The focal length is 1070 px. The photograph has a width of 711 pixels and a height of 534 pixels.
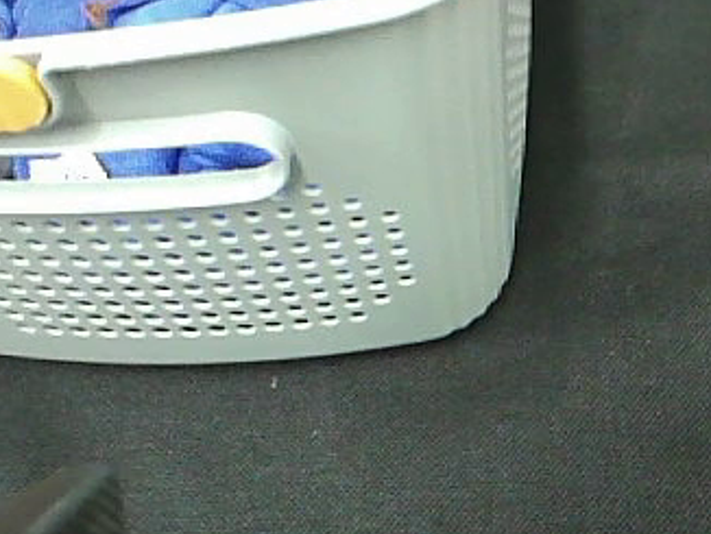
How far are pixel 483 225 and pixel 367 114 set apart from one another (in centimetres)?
8.8

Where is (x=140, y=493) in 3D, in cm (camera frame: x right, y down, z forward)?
(-7.8, 8.3, 41.0)

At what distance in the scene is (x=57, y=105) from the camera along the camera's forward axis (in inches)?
10.93

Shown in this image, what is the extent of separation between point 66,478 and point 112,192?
0.215 metres

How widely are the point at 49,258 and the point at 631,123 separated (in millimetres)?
247

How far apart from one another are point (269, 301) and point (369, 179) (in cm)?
7.8

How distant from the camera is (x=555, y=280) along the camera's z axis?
0.425 meters

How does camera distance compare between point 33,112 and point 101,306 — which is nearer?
point 33,112

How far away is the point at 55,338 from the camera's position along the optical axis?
0.416 metres

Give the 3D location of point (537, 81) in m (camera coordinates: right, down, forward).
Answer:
(0.082, -0.084, 0.482)

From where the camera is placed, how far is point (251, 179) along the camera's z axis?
0.313 meters

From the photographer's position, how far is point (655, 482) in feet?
1.228

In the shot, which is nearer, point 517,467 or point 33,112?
point 33,112

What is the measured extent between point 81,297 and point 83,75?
12.8 centimetres

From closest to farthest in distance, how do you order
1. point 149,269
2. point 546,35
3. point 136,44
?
point 136,44 → point 149,269 → point 546,35

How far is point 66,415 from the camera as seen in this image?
1.419ft

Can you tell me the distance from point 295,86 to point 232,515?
183 mm

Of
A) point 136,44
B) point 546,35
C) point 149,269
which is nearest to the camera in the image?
point 136,44

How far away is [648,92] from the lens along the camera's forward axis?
468 millimetres

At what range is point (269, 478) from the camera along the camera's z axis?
1.321ft

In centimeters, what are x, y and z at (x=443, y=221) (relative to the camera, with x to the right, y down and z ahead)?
(2.9, -1.5, 34.8)

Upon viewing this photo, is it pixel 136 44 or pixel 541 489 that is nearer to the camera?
pixel 136 44

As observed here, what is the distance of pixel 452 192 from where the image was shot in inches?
13.23
